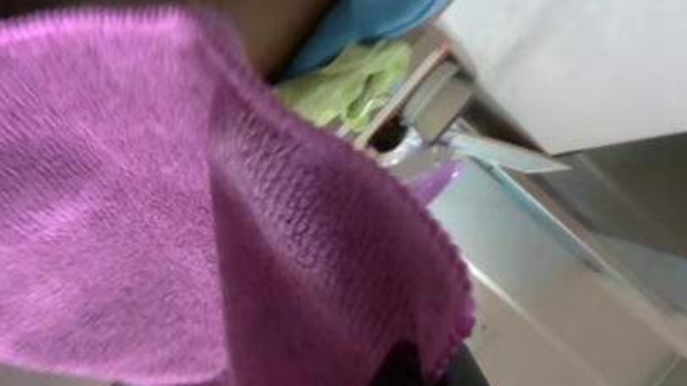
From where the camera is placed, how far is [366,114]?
24.48 inches

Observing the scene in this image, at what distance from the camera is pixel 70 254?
236 millimetres

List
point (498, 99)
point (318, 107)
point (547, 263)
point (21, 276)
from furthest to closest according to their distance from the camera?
point (547, 263), point (498, 99), point (318, 107), point (21, 276)

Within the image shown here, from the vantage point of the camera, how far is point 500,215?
9.154ft

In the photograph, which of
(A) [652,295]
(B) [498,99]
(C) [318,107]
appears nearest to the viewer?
(C) [318,107]

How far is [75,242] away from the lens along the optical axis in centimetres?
23.4

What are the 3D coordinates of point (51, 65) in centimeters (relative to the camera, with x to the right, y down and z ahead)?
(-9.2, -4.1, 18.8)

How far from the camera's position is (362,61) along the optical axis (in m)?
0.441

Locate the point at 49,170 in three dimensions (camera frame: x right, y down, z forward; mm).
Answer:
(-104, -8, 212)

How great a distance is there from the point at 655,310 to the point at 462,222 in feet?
3.284

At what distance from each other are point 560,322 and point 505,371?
405mm

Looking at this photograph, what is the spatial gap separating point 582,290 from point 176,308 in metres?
2.956

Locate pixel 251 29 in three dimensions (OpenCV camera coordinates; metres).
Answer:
(-0.053, -0.096, 0.330)

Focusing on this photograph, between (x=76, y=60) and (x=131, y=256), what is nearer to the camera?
(x=76, y=60)

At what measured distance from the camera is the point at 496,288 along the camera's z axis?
2.862 m

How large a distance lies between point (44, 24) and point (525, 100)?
3.385 ft

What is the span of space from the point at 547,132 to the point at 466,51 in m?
0.262

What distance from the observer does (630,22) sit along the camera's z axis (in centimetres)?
54.0

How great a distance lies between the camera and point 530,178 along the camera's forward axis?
2.111 meters

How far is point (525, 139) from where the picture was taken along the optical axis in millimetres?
1399

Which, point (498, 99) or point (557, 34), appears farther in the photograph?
point (498, 99)

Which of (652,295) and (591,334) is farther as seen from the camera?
(591,334)

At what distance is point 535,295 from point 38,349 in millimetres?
2891
